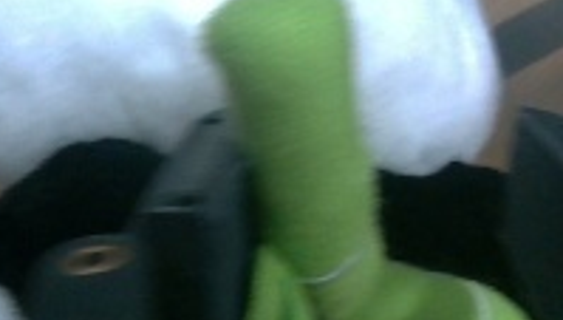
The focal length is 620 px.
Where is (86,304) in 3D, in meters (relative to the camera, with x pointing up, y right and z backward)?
(-0.014, -0.019, -0.063)

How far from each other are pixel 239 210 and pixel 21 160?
0.04m

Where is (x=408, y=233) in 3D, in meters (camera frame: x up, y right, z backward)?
(-0.013, 0.023, -0.108)

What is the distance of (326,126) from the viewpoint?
0.08 metres

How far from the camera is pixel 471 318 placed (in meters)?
0.09

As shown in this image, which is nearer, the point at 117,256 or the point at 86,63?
the point at 117,256

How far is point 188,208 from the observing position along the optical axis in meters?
0.07

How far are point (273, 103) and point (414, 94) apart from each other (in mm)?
51

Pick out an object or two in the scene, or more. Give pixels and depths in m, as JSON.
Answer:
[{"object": "panda", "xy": [154, 38], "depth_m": 0.110}, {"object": "green stalk", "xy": [309, 165], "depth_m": 0.082}]

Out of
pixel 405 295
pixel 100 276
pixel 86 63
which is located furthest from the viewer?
pixel 86 63

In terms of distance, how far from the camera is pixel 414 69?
12.0 cm

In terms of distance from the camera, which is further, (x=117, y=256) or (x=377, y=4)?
(x=377, y=4)

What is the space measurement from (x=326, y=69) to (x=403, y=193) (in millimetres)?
39

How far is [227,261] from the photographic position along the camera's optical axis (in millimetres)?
78

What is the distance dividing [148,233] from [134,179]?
2.6cm

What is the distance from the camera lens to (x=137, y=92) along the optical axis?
98 mm

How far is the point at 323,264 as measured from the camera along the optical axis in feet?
0.29

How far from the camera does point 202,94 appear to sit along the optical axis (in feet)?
0.31
